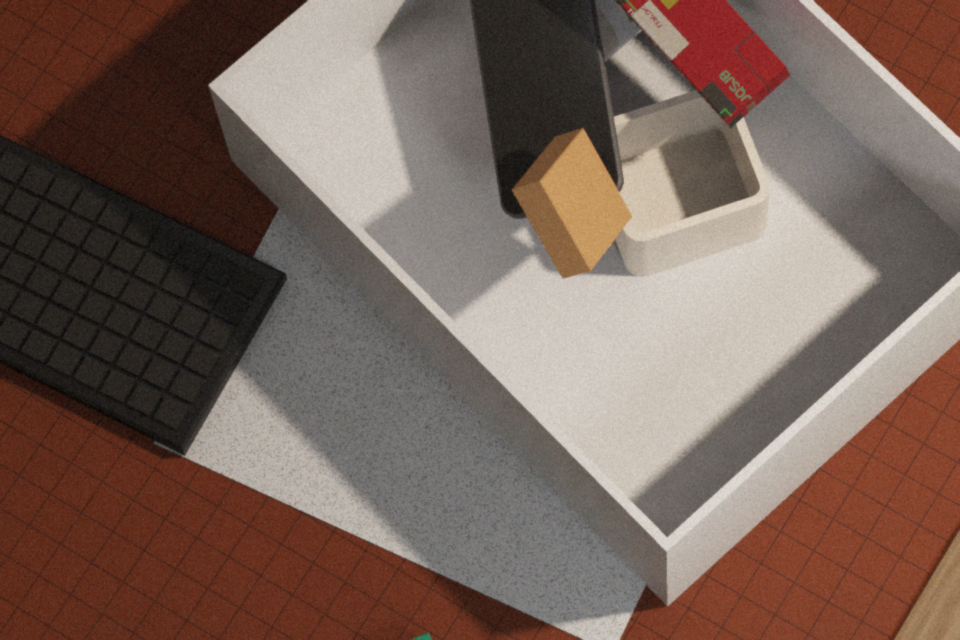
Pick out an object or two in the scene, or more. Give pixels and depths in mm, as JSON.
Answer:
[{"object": "bin", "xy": [687, 184], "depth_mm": 2239}]

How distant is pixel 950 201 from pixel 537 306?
262 millimetres

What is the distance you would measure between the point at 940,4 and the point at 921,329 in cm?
27.4

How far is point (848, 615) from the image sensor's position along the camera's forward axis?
2147 mm

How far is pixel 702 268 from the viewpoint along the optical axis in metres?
2.223

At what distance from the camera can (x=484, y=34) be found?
2.206 m

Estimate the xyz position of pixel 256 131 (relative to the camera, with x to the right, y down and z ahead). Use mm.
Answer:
(-134, -113, 2142)

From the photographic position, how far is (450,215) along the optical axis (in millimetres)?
2244

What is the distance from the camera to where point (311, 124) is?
2.269 meters

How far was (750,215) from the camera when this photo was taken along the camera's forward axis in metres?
2.183

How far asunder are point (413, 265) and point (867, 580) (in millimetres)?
344

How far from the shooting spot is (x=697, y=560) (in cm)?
212.0

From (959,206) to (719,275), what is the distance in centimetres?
15.4

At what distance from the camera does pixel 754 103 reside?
215.9cm

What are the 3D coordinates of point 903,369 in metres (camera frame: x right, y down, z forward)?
(0.254, 0.030, 2.147)
